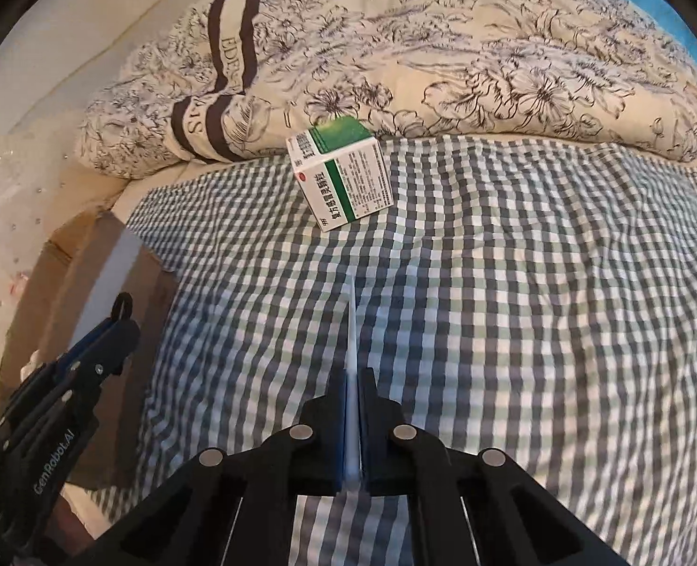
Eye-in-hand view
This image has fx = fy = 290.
1. Which one is more in the foreground, point (462, 77) or point (503, 431)?
point (503, 431)
2. How much distance separates the camera from point (571, 404)? Roughly is fine.
15 cm
3. Quick one: depth of point (375, 208)? Roughly is fine.
29 cm
